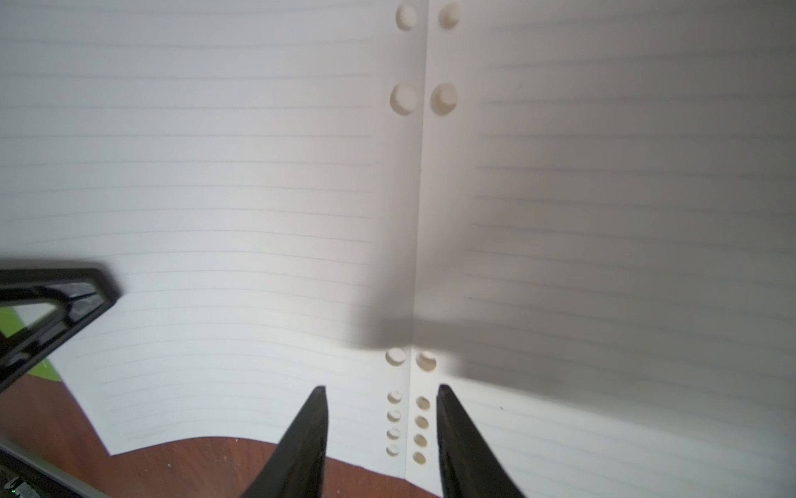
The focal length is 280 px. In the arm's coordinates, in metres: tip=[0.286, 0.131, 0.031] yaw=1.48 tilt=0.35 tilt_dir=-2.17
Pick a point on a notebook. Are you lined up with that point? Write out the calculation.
Notebook: pixel (379, 199)
Spot straight below the gripper: (405, 368)
Error right in the picture ≈ -0.010 m
Error up in the picture ≈ 0.063 m
Picture right, in the arm's axes = (cos(yaw), sin(yaw)) = (cos(1.48), sin(1.48)) = (0.091, 0.996)
Picture up, in the arm's axes = (-sin(yaw), cos(yaw)) = (-0.996, 0.091)
Move = error right × picture right + error up × picture up = -0.010 × (0.091, 0.996) + 0.063 × (-0.996, 0.091) = (-0.064, -0.004) m
Target = tip + move = (0.286, 0.131) + (-0.064, -0.004) = (0.222, 0.127) m
Distance to move = √((-0.064)² + (-0.004)²) = 0.064 m
Lined up (within 0.02 m)? 0.064 ≥ 0.02, so no
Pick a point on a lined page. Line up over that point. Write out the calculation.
Lined page: pixel (606, 296)
Spot straight below the gripper: (405, 368)
Error right in the picture ≈ 0.061 m
Error up in the picture ≈ 0.040 m
Picture right, in the arm's axes = (cos(yaw), sin(yaw)) = (cos(1.48), sin(1.48)) = (0.091, 0.996)
Picture up, in the arm's axes = (-sin(yaw), cos(yaw)) = (-0.996, 0.091)
Move = error right × picture right + error up × picture up = 0.061 × (0.091, 0.996) + 0.040 × (-0.996, 0.091) = (-0.034, 0.064) m
Target = tip + move = (0.286, 0.131) + (-0.034, 0.064) = (0.252, 0.195) m
Distance to move = √((-0.034)² + 0.064²) = 0.072 m
Lined up before the move (within 0.02 m)? 0.072 ≥ 0.02, so no
